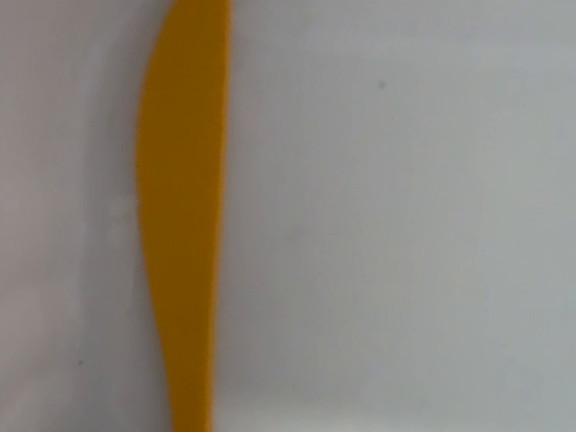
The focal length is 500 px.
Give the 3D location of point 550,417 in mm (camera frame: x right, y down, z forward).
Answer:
(43, 33, 94)

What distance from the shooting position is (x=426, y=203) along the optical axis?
8.5 centimetres

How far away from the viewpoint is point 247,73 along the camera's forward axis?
0.077 meters

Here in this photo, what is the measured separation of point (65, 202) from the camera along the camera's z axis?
75 millimetres

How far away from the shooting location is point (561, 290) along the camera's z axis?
91 millimetres

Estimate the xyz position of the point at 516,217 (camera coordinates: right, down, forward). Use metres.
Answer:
(0.034, 0.001, 0.088)

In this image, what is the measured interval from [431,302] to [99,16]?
0.066 metres

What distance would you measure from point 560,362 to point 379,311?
31 millimetres

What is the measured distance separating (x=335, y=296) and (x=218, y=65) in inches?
1.52

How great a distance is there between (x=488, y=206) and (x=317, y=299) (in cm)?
2.9

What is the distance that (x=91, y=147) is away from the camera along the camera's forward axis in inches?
2.90

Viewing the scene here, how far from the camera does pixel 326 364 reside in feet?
0.286

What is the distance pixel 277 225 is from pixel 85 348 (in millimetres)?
37

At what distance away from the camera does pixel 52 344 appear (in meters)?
0.078

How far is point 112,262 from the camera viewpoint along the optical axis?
0.251ft

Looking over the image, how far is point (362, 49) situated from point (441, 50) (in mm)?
11

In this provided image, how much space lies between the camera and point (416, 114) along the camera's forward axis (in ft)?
0.271

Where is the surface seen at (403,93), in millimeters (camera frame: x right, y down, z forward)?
(16, -16, 82)
